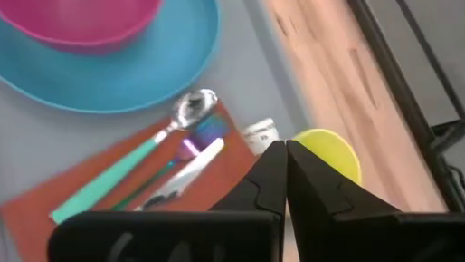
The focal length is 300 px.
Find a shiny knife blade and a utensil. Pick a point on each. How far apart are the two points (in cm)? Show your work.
Shiny knife blade: at (170, 190), depth ≈ 31.2 cm
Utensil: at (194, 106), depth ≈ 33.9 cm
Gap across the image ≈ 9.1 cm
Depth gap = 33.9 − 31.2 = 2.7 cm
Total distance = √(gap across the image² + depth gap²) = √(9.1² + 2.7²) = 9.5 cm
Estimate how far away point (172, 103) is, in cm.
34.5
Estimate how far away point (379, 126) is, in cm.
44.8
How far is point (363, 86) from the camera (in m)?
0.46
